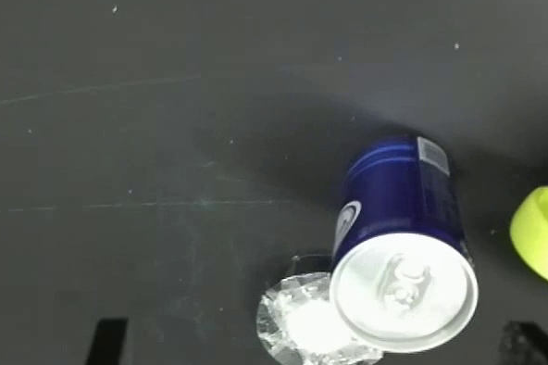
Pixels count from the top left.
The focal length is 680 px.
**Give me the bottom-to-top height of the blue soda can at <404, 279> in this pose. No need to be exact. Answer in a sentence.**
It stands 11 centimetres high.

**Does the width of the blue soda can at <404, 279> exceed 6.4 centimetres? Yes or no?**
No

